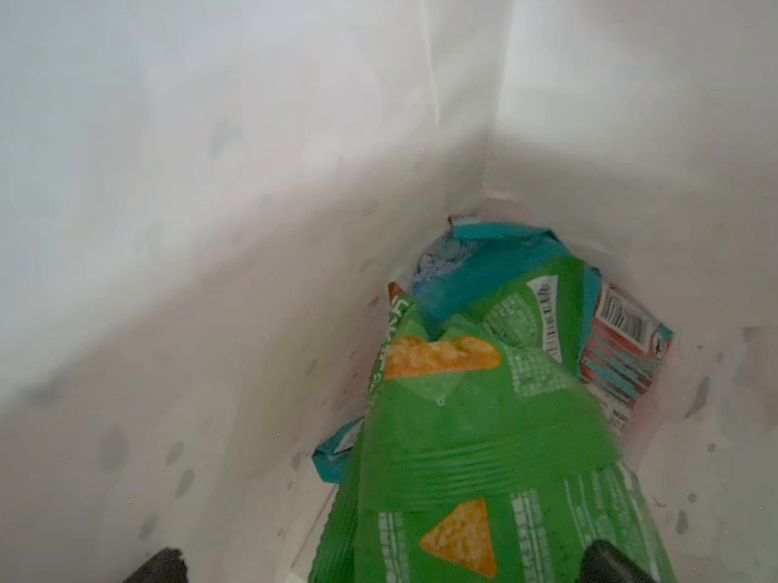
> Which way should a virtual pan shift the view, right or left, so that the red-and-white packet at pixel 618,359 drifts toward the centre?
Right
> A mislabeled point sits on the red-and-white packet at pixel 618,359 although it was supposed to mark the green packet at pixel 479,479. Is the mistake an offset to the right or left?
Right
> Of the statements the green packet at pixel 479,479 is nearer or the teal packet at pixel 473,258 is nearer, regarding closeness to the lens, which one is an error?
The teal packet is nearer
